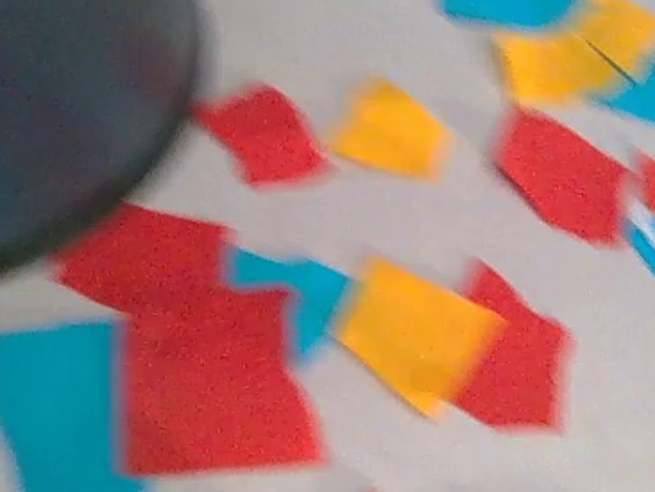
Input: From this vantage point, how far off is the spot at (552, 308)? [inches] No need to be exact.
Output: Roughly 11 inches
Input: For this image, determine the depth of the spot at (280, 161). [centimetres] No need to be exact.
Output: Roughly 29 centimetres
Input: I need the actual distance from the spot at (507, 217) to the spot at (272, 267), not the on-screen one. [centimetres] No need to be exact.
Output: Roughly 10 centimetres
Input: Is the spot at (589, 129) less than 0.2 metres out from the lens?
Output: No
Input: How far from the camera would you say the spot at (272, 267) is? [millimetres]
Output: Roughly 264 millimetres
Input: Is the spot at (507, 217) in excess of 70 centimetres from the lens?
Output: No
